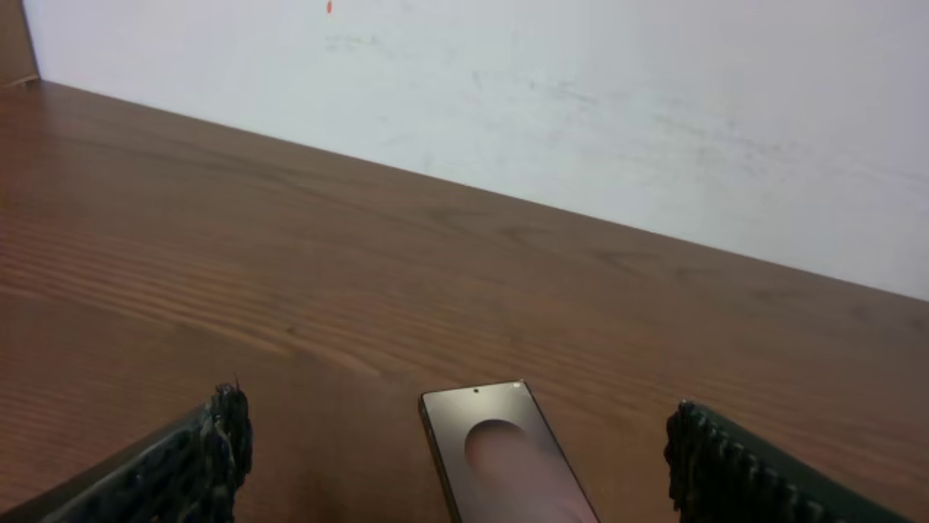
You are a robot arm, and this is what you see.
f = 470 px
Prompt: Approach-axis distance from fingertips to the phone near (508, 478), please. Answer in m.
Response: 0.114m along the approach axis.

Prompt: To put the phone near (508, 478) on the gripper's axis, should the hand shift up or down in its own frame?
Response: In the end effector's frame, the vertical direction toward the phone near (508, 478) is down.

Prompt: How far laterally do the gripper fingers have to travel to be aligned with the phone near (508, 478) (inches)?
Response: 0.9in to the right to line up with the phone near (508, 478).

